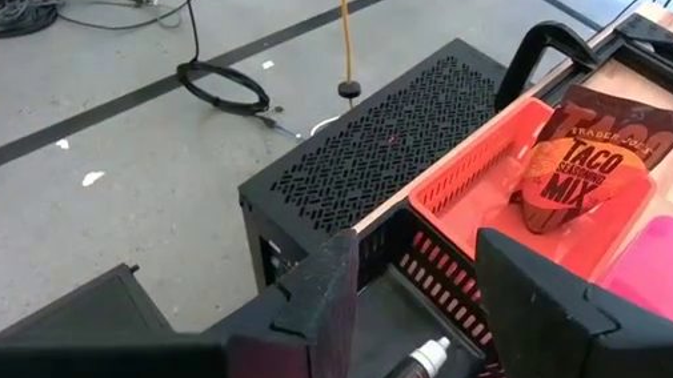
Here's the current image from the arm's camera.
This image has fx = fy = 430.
What forward advance puts the fingertips level with the taco mix packet at [608, 136], in millimeters? Use a full sentence. Answer: Looking down the gripper's axis, the fingertips are behind the taco mix packet at [608, 136] by 155 mm.
Looking at this frame, how far are the fingertips from the orange basket at [460, 194], in millimeters? Use a full sentence. Answer: Measured from the fingertips, the orange basket at [460, 194] is 227 mm away.
distance left right from fingers to the taco mix packet at [608, 136], in millimeters? Use a full sentence. Answer: The lateral offset of the taco mix packet at [608, 136] from the gripper fingertips is 131 mm to the right.
